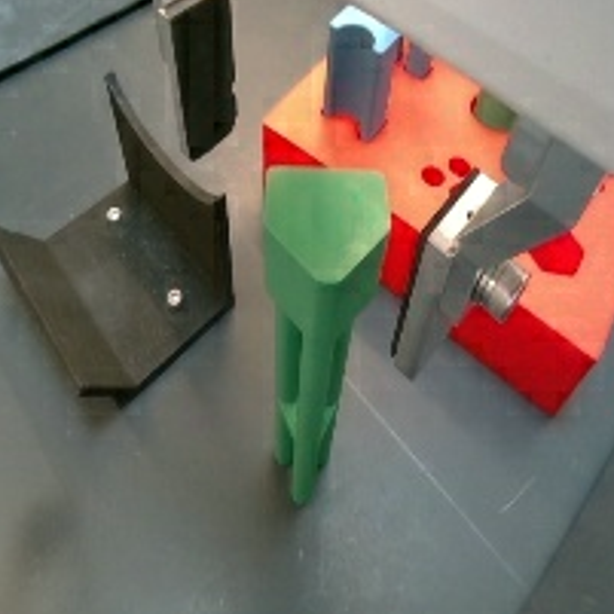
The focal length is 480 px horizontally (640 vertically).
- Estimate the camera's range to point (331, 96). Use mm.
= 323
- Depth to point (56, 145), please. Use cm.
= 38.0
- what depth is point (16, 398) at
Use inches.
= 10.9
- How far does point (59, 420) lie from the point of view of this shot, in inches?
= 10.8
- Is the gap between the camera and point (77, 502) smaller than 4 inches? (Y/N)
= N
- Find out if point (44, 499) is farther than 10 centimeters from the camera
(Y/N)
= Y
